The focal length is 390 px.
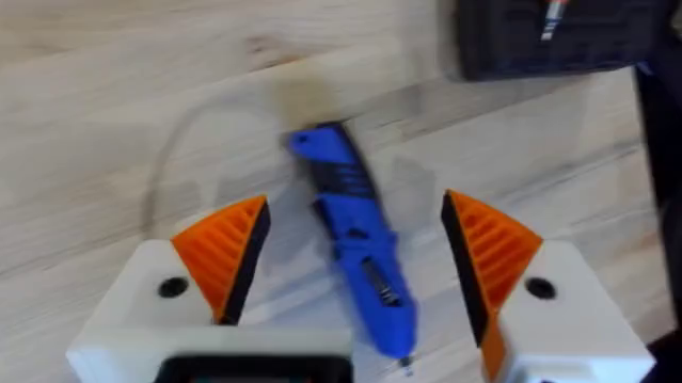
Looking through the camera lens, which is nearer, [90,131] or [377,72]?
[90,131]

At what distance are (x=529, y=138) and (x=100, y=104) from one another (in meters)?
0.378

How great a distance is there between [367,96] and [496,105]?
132 mm

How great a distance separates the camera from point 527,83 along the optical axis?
0.383m

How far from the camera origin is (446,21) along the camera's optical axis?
0.354m

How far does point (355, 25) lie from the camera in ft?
1.089

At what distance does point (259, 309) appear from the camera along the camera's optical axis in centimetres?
32.5

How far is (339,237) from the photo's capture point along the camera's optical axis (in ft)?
1.000

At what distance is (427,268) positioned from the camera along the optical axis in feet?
1.200

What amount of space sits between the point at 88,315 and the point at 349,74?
0.905 ft

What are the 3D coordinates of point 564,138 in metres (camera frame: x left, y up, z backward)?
(-0.230, 0.055, -0.399)

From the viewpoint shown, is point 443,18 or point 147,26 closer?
point 147,26

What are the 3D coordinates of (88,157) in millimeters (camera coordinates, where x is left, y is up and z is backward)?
(183, 25, -285)

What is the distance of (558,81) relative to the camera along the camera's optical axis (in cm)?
39.3

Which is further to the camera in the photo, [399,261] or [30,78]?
[399,261]

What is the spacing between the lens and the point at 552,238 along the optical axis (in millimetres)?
403

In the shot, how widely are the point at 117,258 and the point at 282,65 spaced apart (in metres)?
0.195

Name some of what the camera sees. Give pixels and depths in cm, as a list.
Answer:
- screwdriver [351,240]: 30.2 cm
